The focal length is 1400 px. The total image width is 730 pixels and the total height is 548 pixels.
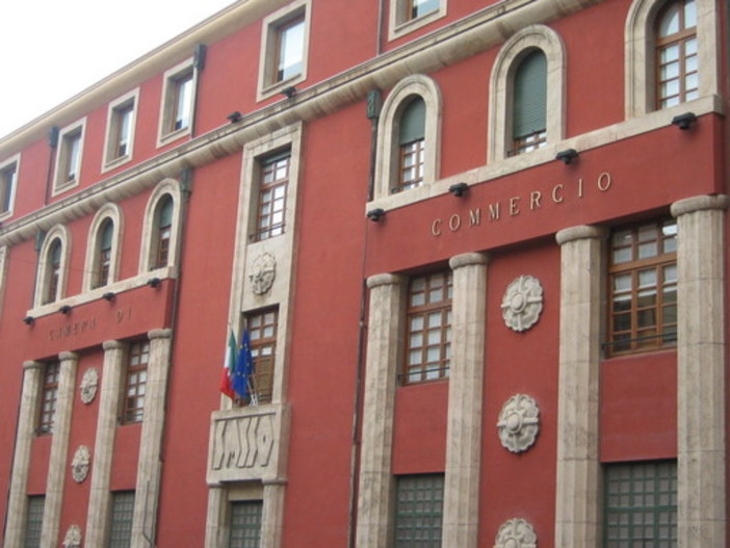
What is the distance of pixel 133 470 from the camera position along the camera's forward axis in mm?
29891

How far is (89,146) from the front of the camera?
116 feet

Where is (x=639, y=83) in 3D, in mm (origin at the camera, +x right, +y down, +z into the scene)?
(4028, -2798, 20625)

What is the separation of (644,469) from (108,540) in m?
14.8

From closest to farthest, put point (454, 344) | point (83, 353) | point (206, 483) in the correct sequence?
1. point (454, 344)
2. point (206, 483)
3. point (83, 353)

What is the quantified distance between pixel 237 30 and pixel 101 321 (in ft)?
24.1

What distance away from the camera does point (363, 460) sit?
2377 cm

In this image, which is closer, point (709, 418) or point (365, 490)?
point (709, 418)

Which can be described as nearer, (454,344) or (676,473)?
(676,473)

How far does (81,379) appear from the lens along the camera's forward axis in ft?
107

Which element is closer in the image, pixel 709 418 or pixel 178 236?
pixel 709 418

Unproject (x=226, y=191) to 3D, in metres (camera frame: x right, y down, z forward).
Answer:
(-2.91, -1.72, 29.41)

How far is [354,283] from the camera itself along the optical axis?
25.2 m

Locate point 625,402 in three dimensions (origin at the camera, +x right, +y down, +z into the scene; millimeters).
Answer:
(3667, 1815, 19750)

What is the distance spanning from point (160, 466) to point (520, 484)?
10.3 meters

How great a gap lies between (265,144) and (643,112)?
10075mm

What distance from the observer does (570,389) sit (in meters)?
20.4

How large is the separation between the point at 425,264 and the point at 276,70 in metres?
7.68

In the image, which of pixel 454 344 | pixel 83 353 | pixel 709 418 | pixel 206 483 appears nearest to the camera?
pixel 709 418

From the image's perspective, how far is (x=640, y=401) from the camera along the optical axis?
19516 millimetres

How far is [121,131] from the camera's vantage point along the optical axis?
113 feet

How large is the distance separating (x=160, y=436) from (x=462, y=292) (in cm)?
930

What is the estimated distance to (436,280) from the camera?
23844mm
